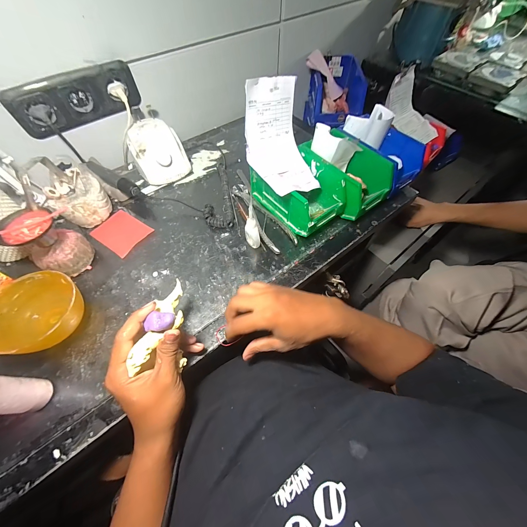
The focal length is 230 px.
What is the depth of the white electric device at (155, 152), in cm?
51.8
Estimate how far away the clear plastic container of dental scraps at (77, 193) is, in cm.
42.6
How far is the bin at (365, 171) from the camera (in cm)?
46.8
